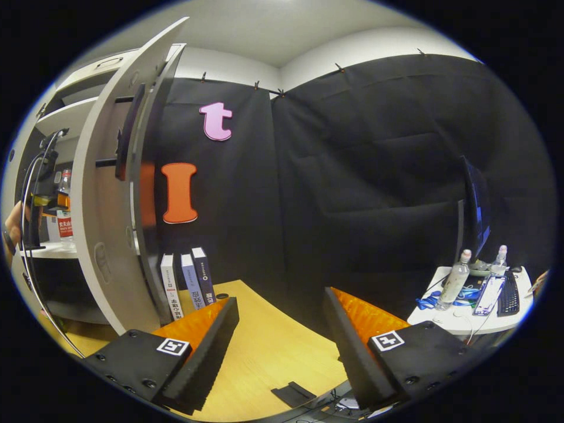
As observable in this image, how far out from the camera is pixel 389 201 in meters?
0.751

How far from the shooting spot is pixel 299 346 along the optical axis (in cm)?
39.5

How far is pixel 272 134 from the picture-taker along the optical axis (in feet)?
3.253

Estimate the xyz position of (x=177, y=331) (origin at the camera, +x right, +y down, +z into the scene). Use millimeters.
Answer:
(-60, 79, 75)

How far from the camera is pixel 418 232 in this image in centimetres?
66.8

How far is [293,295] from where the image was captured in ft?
3.485

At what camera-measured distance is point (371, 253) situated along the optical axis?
32.06 inches

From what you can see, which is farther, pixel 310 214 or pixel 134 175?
pixel 310 214

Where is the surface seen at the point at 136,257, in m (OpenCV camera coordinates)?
(-0.299, 0.106, 0.290)

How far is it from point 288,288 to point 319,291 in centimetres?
20.8

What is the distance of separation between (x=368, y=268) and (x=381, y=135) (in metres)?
0.726

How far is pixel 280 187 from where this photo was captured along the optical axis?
103.9cm

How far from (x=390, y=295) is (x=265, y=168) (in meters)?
1.005

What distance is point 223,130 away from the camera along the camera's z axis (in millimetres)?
837

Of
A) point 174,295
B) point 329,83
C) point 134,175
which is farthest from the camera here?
point 329,83

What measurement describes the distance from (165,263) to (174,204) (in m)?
0.337

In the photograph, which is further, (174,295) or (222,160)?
(222,160)

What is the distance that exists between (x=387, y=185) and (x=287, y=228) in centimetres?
59.0

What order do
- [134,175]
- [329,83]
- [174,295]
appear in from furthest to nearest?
[329,83] > [174,295] > [134,175]

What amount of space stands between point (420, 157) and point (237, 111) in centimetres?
95.3

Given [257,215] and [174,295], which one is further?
[257,215]

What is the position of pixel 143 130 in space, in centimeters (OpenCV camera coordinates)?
(-30.2, -20.6, 29.1)

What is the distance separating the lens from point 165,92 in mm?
432
